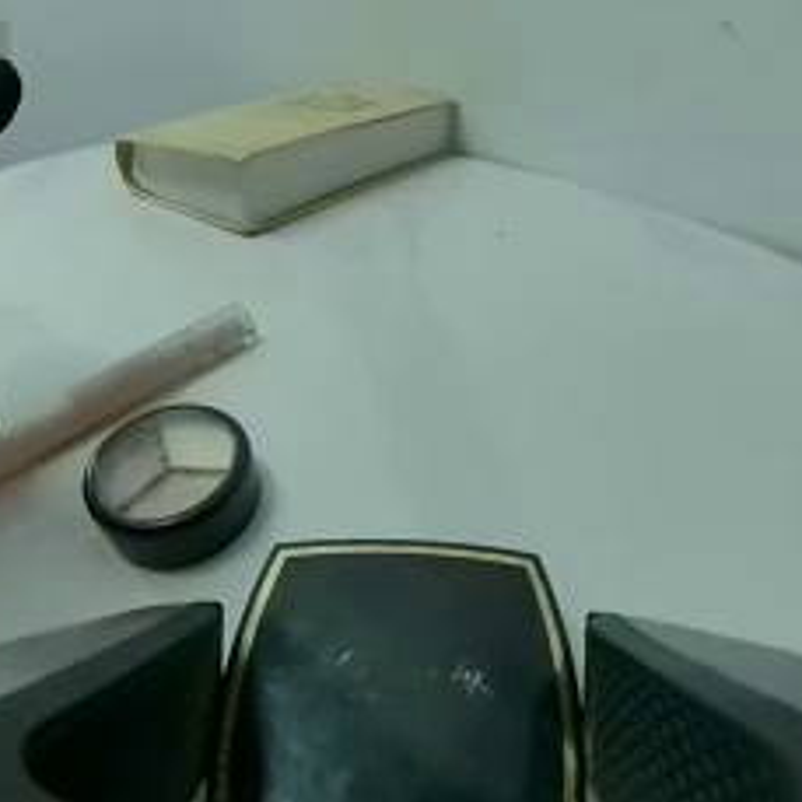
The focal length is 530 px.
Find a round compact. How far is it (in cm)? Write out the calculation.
Pixel: (173, 488)
Opposite edges: (102, 528), (246, 442)
Apparent span = sqrt((246 - 102)^2 + (528 - 442)^2) = 168 px
Physical span: about 4.7 cm
Depth = focal length * physical span / apparent span = 530 * 4.7 / 168 = 14.8 cm
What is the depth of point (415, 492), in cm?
15.9
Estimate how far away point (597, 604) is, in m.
0.129
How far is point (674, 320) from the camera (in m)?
0.234
